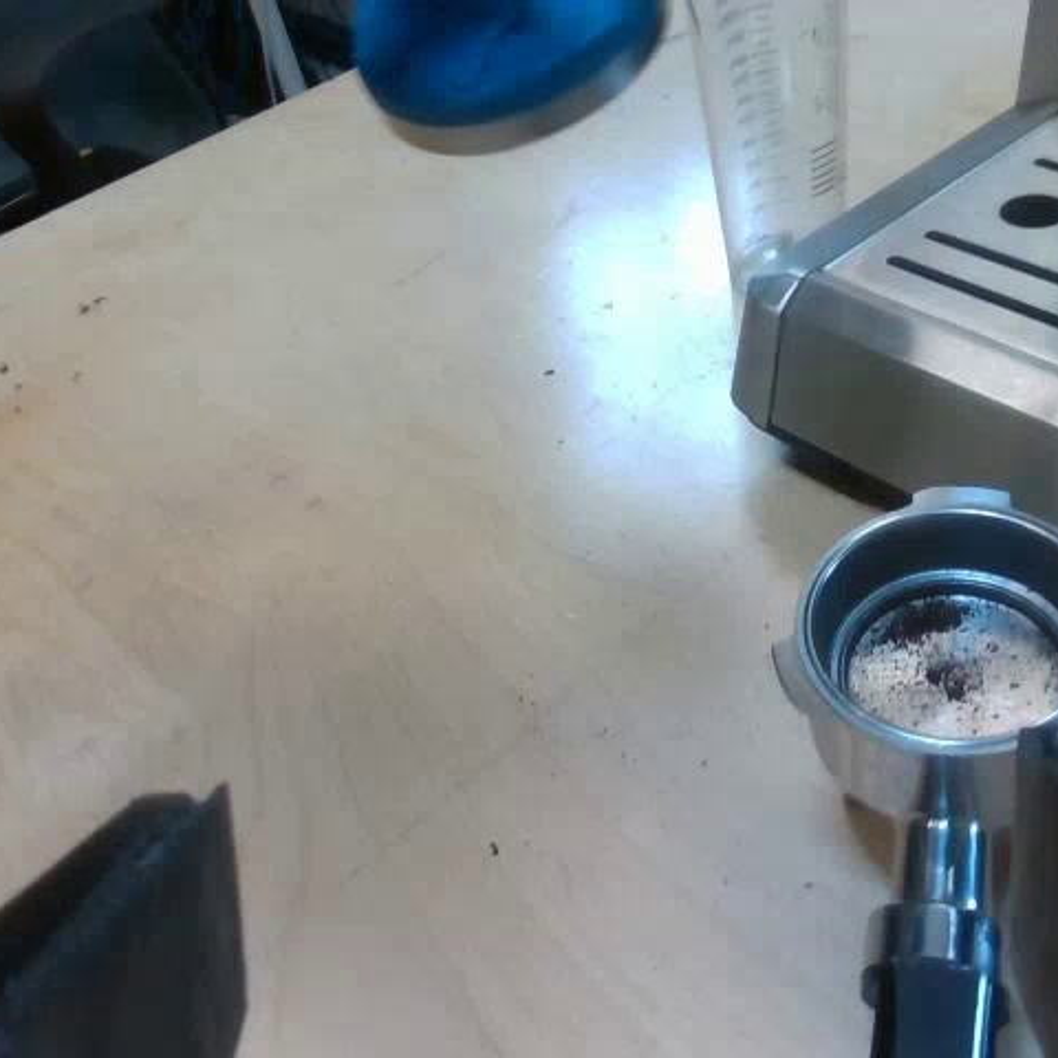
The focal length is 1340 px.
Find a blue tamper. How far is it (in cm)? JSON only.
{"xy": [510, 65], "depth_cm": 19.8}
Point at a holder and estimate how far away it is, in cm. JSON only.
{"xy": [962, 653], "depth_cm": 27.3}
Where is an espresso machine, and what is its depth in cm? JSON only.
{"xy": [1050, 355], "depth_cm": 32.1}
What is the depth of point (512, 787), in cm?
32.6
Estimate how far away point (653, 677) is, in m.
0.345
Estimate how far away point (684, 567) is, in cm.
37.3
